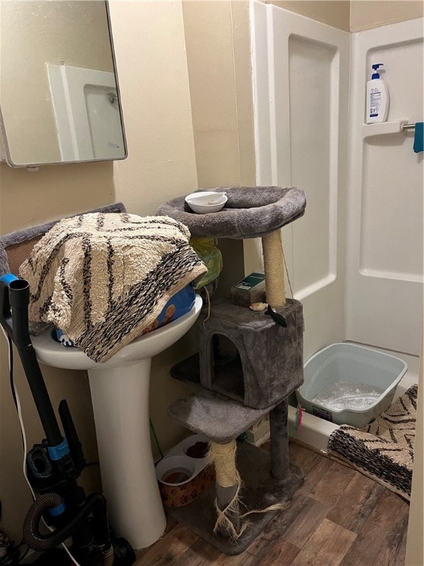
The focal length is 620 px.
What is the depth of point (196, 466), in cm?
175.2
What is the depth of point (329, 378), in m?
2.182
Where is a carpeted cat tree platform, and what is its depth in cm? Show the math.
Position in the image: (242, 375)
Opposite edges: (233, 552), (251, 189)
Size in pixels = sqrt((251 - 233)^2 + (552 - 189)^2) = 363 px
Real size: about 92.0 cm
Distance = focal length * real size / size in pixels = 620 * 92.0 / 363 = 157.1 cm
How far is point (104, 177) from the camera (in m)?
1.572
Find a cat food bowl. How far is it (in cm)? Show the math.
Position in the image: (185, 472)
Opposite edges: (168, 506), (202, 435)
Size in pixels = sqrt((202 - 168)^2 + (506 - 435)^2) = 79 px
Real size: about 22.3 cm
Distance = focal length * real size / size in pixels = 620 * 22.3 / 79 = 175.0 cm
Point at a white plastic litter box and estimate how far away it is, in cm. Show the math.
Position in the image: (349, 384)
Opposite edges: (296, 394), (405, 372)
Size in pixels = sqrt((405 - 296)^2 + (394 - 372)^2) = 111 px
Real size: about 37.9 cm
Distance = focal length * real size / size in pixels = 620 * 37.9 / 111 = 211.7 cm
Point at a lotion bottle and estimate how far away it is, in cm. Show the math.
Position in the image: (377, 97)
Opposite edges: (377, 63), (377, 121)
Size in pixels = 121 - 63 = 58 px
Real size: about 18.4 cm
Distance = focal length * real size / size in pixels = 620 * 18.4 / 58 = 196.7 cm
